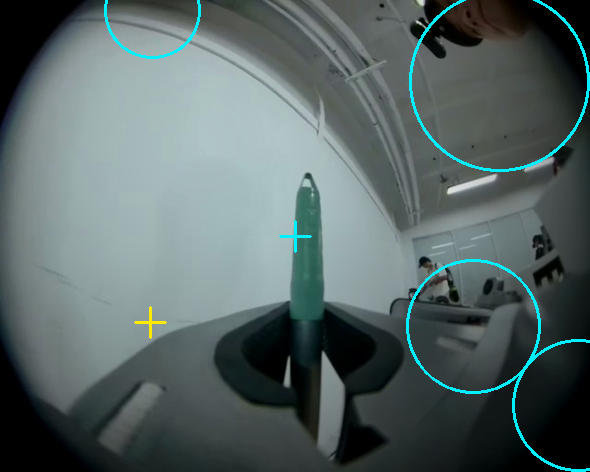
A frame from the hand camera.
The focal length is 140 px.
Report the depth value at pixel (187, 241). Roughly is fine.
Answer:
230 millimeters
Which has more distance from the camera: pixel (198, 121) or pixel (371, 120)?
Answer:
pixel (371, 120)
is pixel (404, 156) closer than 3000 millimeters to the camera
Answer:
yes
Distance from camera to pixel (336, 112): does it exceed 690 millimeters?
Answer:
yes
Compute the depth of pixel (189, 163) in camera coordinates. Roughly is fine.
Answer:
248 millimeters
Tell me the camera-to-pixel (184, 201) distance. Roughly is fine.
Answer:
236 millimeters
